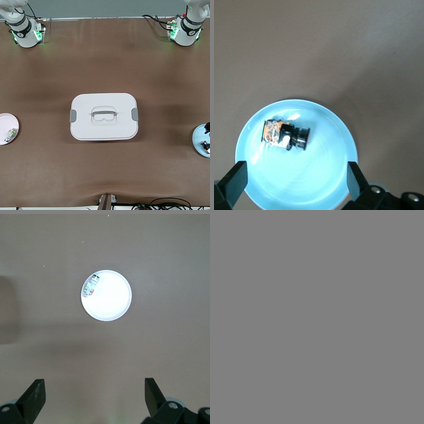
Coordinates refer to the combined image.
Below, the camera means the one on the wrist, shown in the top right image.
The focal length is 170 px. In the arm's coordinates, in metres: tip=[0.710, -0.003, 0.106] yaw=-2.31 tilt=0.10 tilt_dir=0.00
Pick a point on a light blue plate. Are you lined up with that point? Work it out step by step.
Light blue plate: pixel (328, 183)
Spot straight below the gripper: (304, 149)
Error right in the picture ≈ 0.033 m
Error up in the picture ≈ -0.059 m
Picture right, in the arm's axes = (cos(yaw), sin(yaw)) = (cos(-2.31), sin(-2.31)) = (-0.674, -0.739)
Picture up, in the arm's axes = (-sin(yaw), cos(yaw)) = (0.739, -0.674)
Move = error right · picture right + error up · picture up = 0.033 · (-0.674, -0.739) + (-0.059) · (0.739, -0.674) = (-0.066, 0.015) m
New position = tip + move = (0.710, -0.003) + (-0.066, 0.015) = (0.644, 0.012) m
Distance to move = √((-0.066)² + 0.015²) = 0.068 m
Lined up (within 0.02 m)? 0.068 ≥ 0.02, so no
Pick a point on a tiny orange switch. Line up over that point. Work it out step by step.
Tiny orange switch: pixel (285, 135)
Spot straight below the gripper: (304, 149)
Error right in the picture ≈ -0.026 m
Error up in the picture ≈ 0.021 m
Picture right, in the arm's axes = (cos(yaw), sin(yaw)) = (cos(-2.31), sin(-2.31)) = (-0.674, -0.739)
Picture up, in the arm's axes = (-sin(yaw), cos(yaw)) = (0.739, -0.674)
Move = error right · picture right + error up · picture up = -0.026 · (-0.674, -0.739) + 0.021 · (0.739, -0.674) = (0.033, 0.005) m
New position = tip + move = (0.710, -0.003) + (0.033, 0.005) = (0.743, 0.002) m
Distance to move = √(0.033² + 0.005²) = 0.033 m
Lined up to begin with (within 0.02 m)? 0.033 ≥ 0.02, so no
